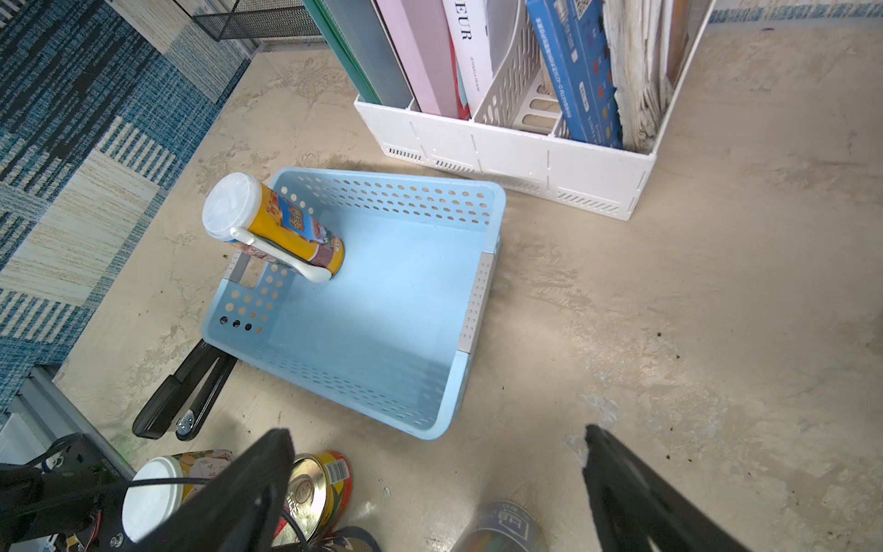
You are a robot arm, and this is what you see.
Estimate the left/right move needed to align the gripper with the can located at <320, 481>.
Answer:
left: 109 mm
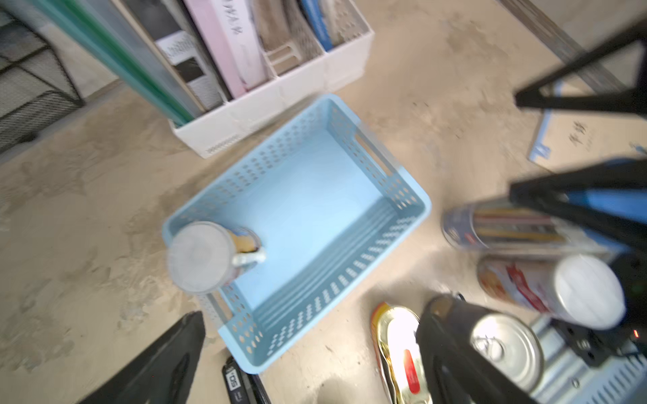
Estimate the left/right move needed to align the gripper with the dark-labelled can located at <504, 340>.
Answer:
right: 197 mm
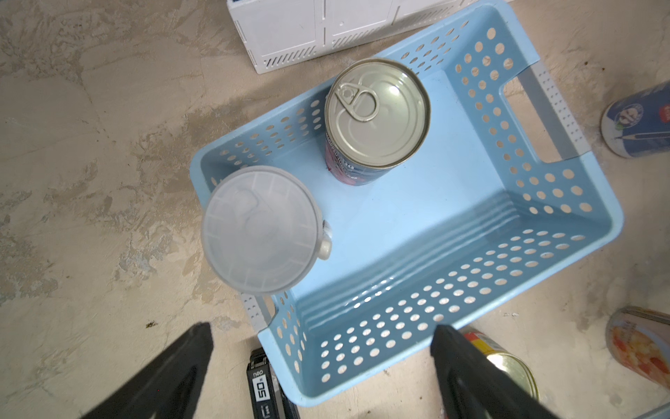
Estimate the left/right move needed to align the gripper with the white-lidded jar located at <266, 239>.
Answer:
left: 30 mm
